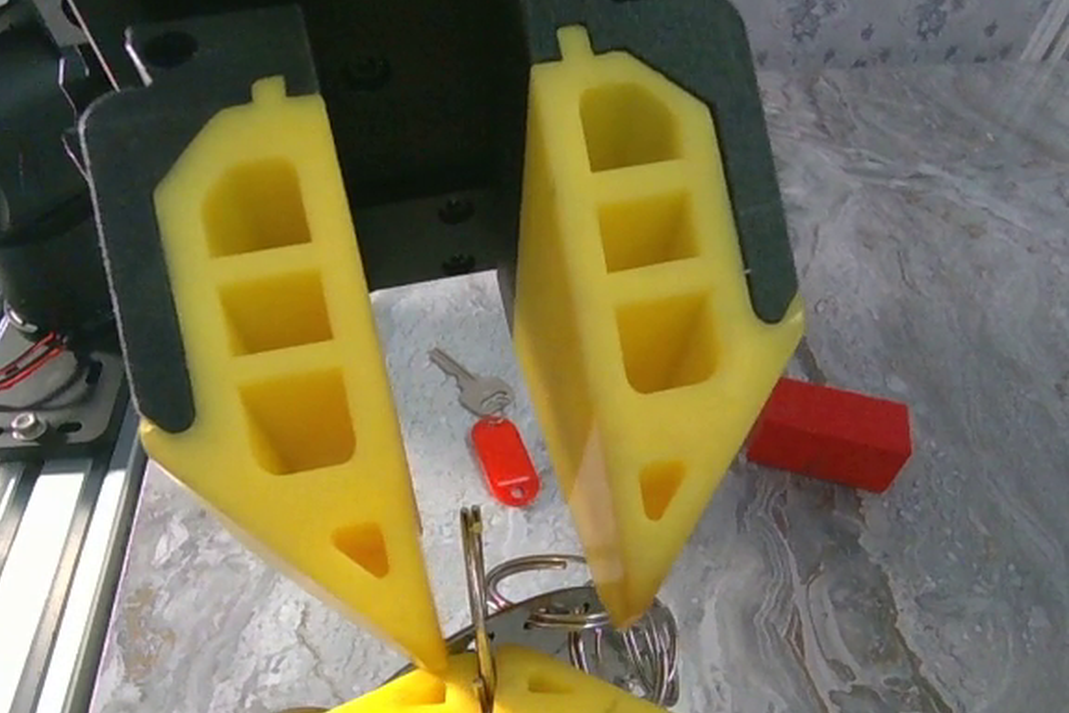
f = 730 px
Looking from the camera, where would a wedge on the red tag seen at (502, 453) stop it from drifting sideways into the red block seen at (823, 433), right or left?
right
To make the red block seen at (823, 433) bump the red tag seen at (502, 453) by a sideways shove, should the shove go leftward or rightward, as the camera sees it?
leftward
